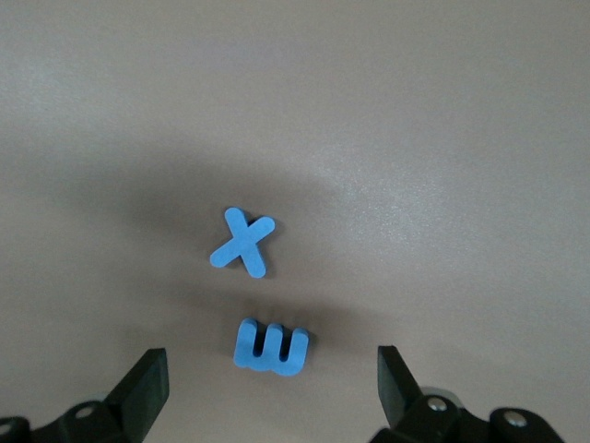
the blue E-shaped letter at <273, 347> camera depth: 186 millimeters.
